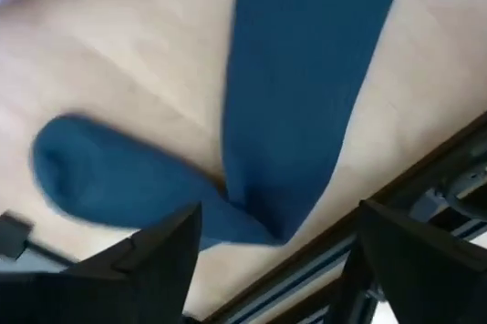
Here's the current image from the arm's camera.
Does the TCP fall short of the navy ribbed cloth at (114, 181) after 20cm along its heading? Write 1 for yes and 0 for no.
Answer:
0
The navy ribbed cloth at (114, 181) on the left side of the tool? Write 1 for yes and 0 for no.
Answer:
1
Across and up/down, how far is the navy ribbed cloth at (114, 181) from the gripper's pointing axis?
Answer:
left by 10.6cm, down by 3.0cm
